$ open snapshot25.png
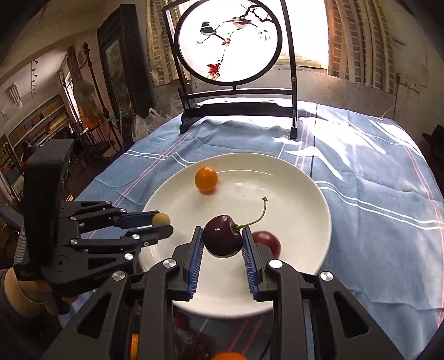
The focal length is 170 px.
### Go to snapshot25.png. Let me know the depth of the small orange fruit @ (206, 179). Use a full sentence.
The range from the camera to the small orange fruit @ (206, 179) is 255 mm.

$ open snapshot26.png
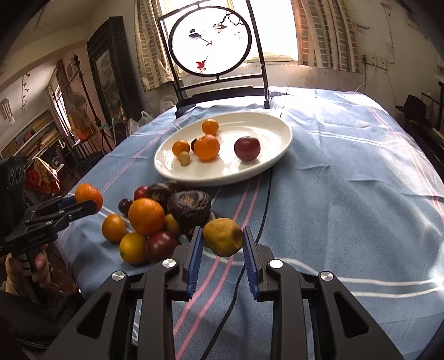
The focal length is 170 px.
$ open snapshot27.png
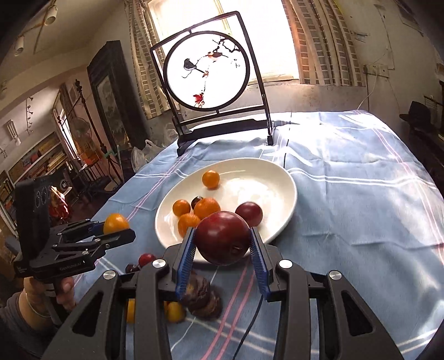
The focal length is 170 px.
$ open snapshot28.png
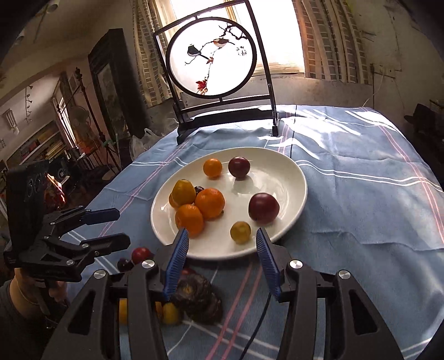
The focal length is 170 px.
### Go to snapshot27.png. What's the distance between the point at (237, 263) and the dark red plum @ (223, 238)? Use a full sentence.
As the crow flies, the point at (237, 263) to the dark red plum @ (223, 238) is 138 mm.

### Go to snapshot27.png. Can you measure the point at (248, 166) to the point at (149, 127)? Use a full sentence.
From the point at (248, 166) to the point at (149, 127) it is 1570 mm.

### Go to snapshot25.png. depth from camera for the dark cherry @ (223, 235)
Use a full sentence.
The dark cherry @ (223, 235) sits 112 mm from the camera.

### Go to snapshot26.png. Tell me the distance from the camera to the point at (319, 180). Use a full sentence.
The distance from the camera to the point at (319, 180) is 206 mm.

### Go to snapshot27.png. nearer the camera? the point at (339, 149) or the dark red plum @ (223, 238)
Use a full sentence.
Comparing the point at (339, 149) and the dark red plum @ (223, 238), the smaller distance from the camera belongs to the dark red plum @ (223, 238).

